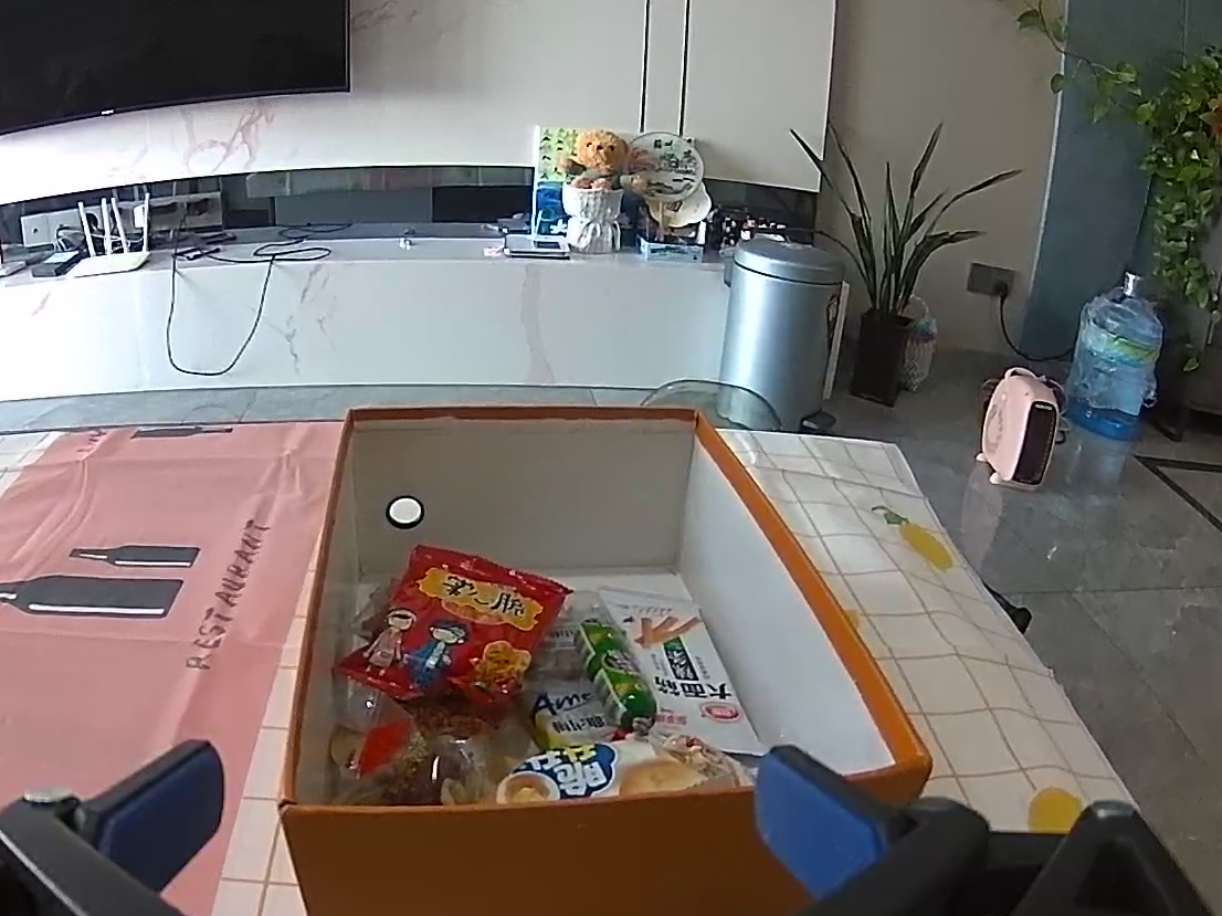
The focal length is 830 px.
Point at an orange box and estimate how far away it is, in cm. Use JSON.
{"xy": [572, 871], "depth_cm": 25.6}
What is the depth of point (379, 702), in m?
0.368
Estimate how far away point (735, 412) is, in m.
1.842
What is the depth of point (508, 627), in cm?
42.0
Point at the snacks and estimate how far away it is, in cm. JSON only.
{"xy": [495, 684], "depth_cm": 38.5}
